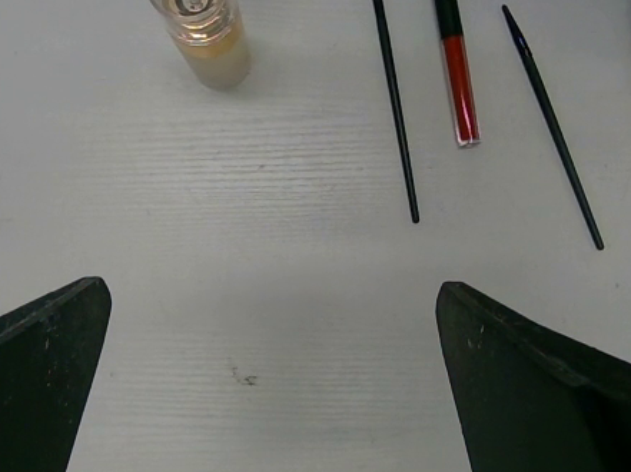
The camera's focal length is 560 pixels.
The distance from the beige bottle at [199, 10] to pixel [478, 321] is 0.18 m.
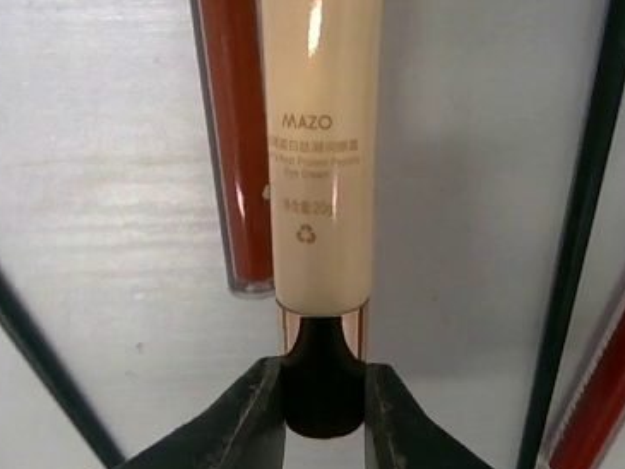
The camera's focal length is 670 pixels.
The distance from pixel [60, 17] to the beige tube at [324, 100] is 0.06 m.
